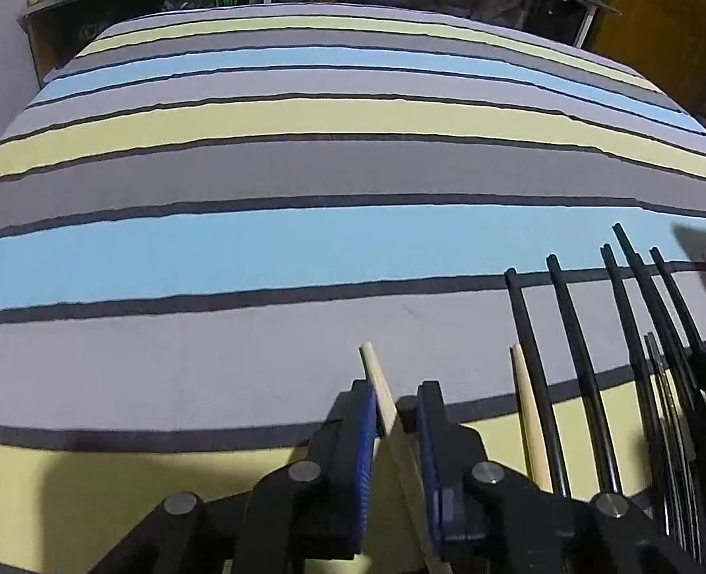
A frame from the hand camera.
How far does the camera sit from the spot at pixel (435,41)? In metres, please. 0.342 m
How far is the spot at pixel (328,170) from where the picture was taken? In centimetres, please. 19.6 cm
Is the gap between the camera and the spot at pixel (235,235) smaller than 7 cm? no
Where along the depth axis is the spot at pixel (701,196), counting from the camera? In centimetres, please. 24.3 cm
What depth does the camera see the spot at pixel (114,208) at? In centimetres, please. 17.0 cm
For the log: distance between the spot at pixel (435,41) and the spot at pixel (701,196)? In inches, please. 11.4 in
